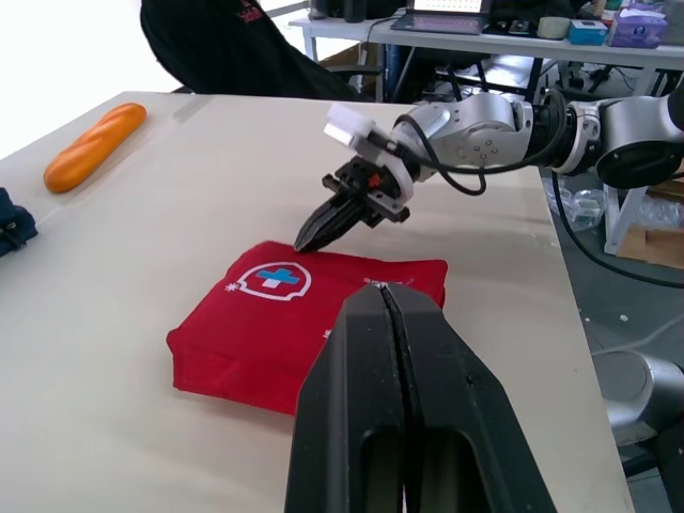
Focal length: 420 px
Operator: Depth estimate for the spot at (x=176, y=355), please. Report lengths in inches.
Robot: 10.7 in.
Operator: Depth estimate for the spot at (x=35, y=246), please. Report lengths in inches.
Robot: 17.3 in.
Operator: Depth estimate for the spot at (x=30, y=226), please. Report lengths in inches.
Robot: 17.8 in.
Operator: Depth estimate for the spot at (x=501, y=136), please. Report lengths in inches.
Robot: 13.8 in.
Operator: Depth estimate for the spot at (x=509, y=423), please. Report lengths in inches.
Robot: 2.4 in.
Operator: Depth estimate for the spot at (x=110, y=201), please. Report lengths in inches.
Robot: 20.0 in.
